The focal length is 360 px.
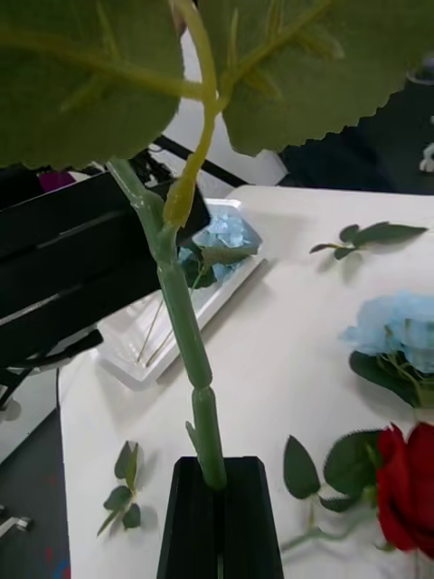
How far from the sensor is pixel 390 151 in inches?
77.25

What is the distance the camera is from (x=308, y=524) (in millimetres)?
331

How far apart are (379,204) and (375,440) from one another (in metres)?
0.405

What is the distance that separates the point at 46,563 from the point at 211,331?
1666 mm

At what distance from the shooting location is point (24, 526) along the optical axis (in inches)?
71.00

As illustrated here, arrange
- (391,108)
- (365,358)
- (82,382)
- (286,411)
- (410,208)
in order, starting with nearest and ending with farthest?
1. (365,358)
2. (286,411)
3. (410,208)
4. (82,382)
5. (391,108)

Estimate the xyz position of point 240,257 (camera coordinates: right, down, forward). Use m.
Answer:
(0.049, -0.059, 0.627)

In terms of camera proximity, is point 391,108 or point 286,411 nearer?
point 286,411

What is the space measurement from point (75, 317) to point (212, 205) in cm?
55.8

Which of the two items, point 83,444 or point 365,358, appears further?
point 83,444

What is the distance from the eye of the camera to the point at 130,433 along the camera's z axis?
588 mm

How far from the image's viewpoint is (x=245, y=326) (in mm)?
582

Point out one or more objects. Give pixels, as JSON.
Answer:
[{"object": "white tray", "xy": [154, 348]}]

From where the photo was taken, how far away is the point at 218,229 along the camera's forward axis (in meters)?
0.600

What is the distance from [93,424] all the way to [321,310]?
1.564 feet

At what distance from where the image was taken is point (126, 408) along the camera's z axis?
2.108 ft

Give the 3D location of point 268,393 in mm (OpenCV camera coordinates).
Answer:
(72, 134, 461)

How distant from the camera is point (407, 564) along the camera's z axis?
0.270m
